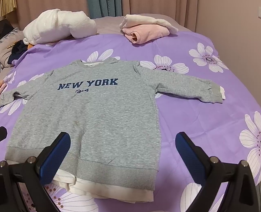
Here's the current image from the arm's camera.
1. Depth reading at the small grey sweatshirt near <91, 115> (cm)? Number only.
29.2
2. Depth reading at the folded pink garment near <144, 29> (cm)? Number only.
50.5
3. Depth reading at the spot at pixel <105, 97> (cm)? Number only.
34.1
